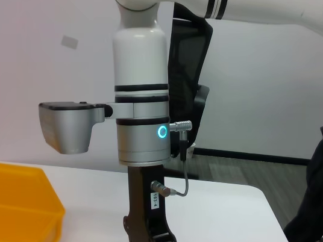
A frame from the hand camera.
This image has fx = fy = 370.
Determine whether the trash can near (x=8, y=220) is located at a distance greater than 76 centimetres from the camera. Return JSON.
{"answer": false}
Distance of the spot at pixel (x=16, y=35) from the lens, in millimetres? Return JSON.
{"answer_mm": 733}
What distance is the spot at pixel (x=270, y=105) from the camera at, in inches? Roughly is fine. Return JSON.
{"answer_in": 111}
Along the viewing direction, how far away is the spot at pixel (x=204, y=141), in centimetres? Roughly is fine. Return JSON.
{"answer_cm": 291}
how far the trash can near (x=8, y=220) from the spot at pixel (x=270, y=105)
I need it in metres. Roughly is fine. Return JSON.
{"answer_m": 2.56}
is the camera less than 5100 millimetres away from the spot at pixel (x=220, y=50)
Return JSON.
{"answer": true}
